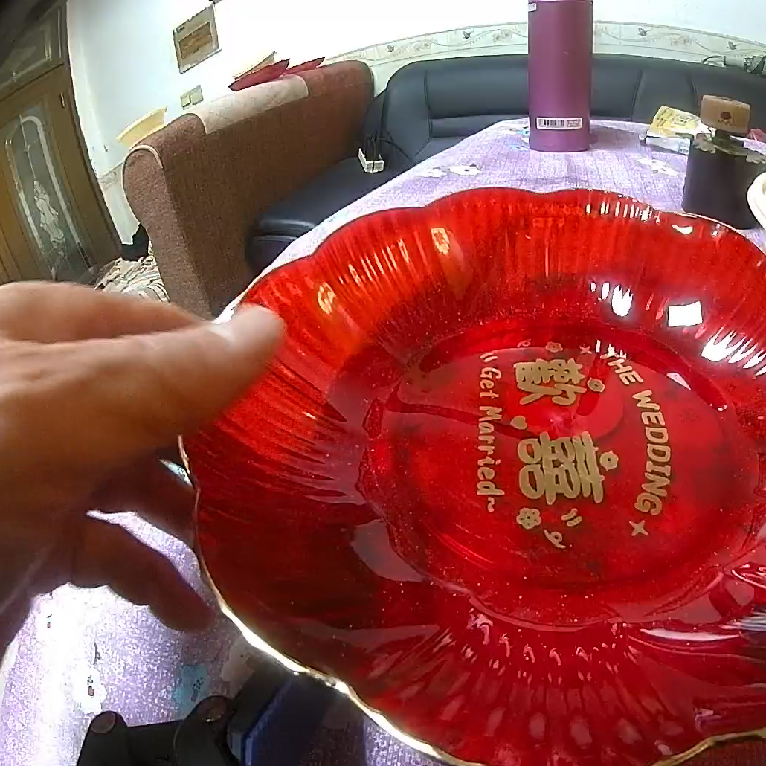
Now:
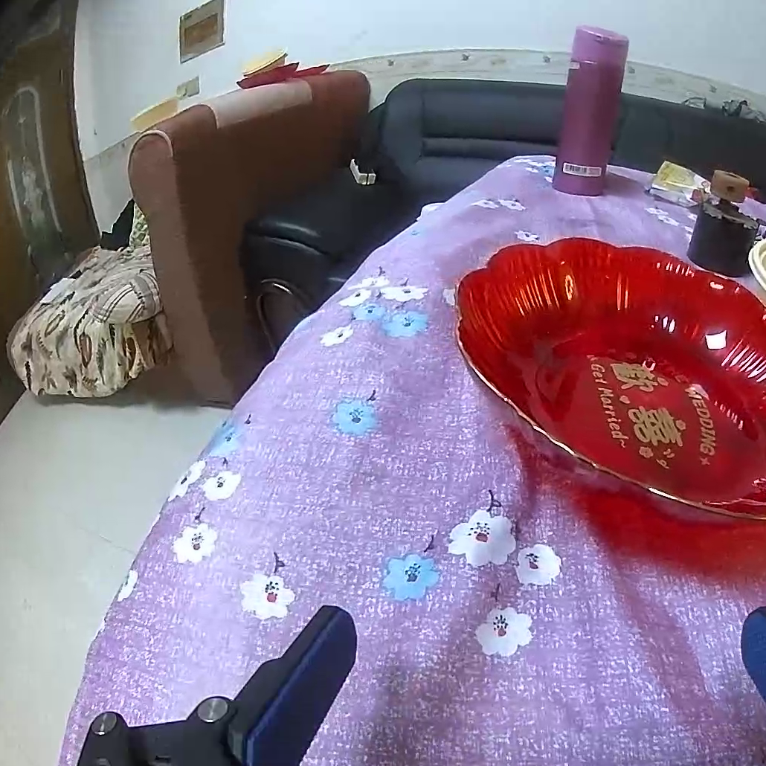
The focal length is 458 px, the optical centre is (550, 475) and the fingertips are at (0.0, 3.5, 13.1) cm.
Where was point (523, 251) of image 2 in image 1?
[377, 216]
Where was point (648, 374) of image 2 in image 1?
[575, 375]
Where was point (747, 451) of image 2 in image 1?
[722, 500]
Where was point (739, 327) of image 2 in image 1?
[726, 292]
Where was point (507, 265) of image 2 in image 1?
[342, 241]
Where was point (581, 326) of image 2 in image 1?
[479, 312]
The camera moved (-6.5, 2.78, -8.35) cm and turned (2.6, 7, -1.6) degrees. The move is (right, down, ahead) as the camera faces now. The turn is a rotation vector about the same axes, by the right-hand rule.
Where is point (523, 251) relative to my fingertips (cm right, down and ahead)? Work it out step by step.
Same point in image 1: (377, 216)
Lens distortion: too large to triangulate
Depth by eye: about 22.2 cm
Right of the camera: about -1.4 cm
Down from the camera: about -11.9 cm
Offset = (right, down, depth) - fingertips = (-1.4, -11.9, 22.2) - (0.0, 3.5, 13.1) = (-1.4, -15.4, 9.1) cm
Is that point where the fingertips would close? no
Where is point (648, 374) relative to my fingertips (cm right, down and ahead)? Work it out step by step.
Same point in image 1: (575, 375)
Lens distortion: small
Without the rotation = (575, 375) rotated by (-2.6, -7, 1.6) degrees = (521, 397)
Parallax in x = 521 - 648 = -127 px
Pixels from centre = 521 - 550 = -29 px
Depth = (focal length * move right - pixels from centre * move ahead) / parallax = (458 * (-6.5) - (-29) * (-8.35)) / (-127) = (-2977 - 242.15) / (-127) = -3219.15 / (-127) = 25.3 cm
Right of the camera: about 5.7 cm
Down from the camera: about -5.8 cm
Offset = (right, down, depth) - fingertips = (5.7, -5.8, 25.3) - (0.0, 3.5, 13.1) = (5.7, -9.3, 12.2) cm
Is that point where the fingertips would close? no
